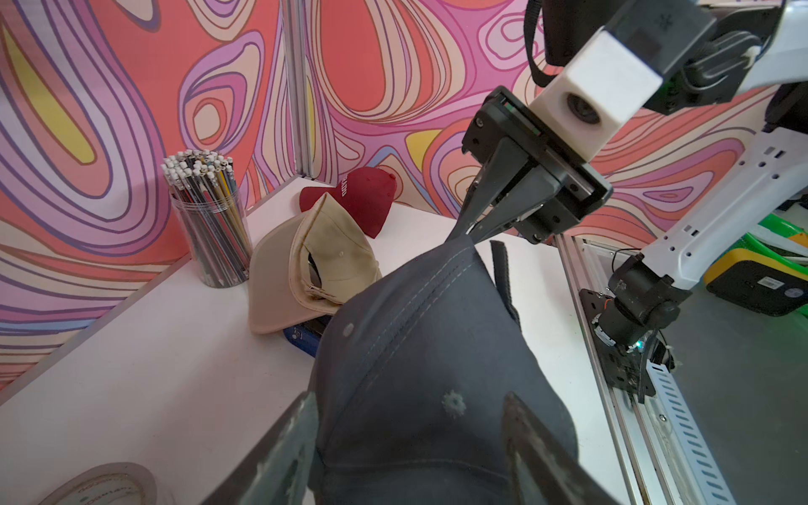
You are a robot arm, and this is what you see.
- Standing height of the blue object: 1.2 inches
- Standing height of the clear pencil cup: 5.6 inches
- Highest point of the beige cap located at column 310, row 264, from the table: 4.3 inches
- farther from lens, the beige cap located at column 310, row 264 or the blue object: the beige cap
